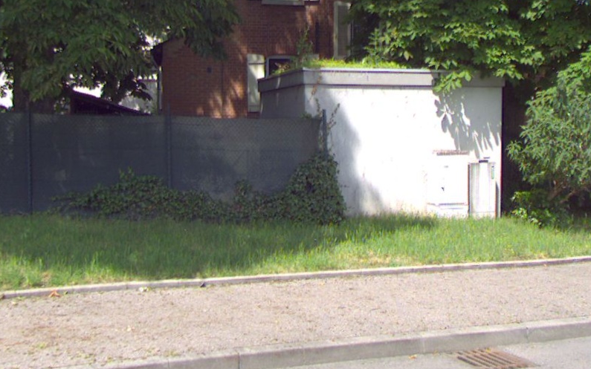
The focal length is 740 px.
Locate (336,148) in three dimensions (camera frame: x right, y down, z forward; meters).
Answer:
(0.66, -0.58, 12.31)

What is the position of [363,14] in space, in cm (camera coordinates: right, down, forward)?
(126, -312, 1418)

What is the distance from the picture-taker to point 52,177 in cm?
1038

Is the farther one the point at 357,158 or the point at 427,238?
the point at 357,158

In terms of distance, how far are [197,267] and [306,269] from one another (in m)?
1.11

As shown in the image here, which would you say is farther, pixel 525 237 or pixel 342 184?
pixel 342 184

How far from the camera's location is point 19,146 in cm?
1027

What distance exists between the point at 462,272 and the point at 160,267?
124 inches

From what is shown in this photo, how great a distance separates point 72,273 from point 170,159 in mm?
3953

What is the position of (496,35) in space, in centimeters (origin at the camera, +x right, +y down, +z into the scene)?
(329, -238, 1252)

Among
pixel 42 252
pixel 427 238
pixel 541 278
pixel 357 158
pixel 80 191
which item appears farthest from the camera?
pixel 357 158

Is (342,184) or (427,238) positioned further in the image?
(342,184)

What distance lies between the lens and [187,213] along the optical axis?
1052 centimetres

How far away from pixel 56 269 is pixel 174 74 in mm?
13254

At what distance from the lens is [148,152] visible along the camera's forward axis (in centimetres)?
1049

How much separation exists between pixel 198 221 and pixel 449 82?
4.96 m

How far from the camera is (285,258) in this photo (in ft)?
25.8

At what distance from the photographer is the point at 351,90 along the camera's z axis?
12.3m

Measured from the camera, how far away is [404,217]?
10861mm

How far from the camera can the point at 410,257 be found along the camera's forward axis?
27.4 feet

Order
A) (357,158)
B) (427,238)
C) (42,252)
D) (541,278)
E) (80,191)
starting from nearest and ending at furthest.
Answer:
1. (42,252)
2. (541,278)
3. (427,238)
4. (80,191)
5. (357,158)

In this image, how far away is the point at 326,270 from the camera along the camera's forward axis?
762cm

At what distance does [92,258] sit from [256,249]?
192 centimetres
